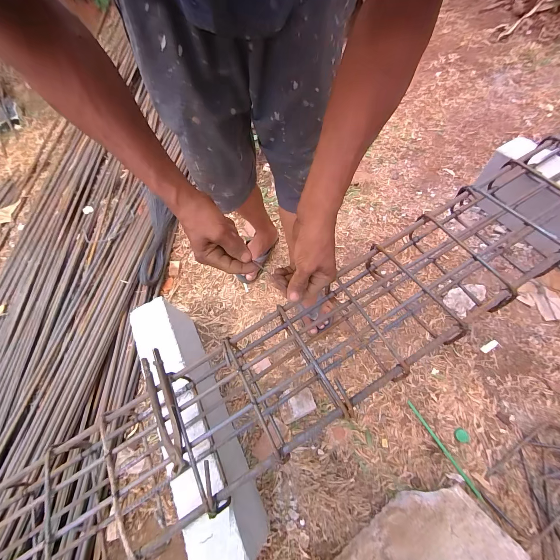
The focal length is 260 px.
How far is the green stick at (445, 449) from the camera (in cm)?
65.3
